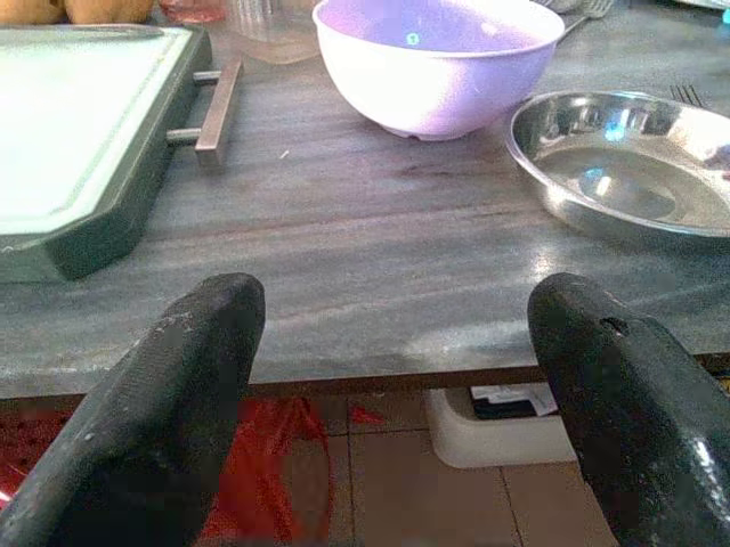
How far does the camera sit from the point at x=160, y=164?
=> 9.2 in from the camera.
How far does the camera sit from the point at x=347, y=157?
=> 10.1 in from the camera.
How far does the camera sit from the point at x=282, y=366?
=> 6.3 in from the camera.
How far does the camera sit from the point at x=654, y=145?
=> 10.0 in from the camera.
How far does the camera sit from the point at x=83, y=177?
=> 7.9 in from the camera.
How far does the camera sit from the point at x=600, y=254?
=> 7.8 in from the camera.
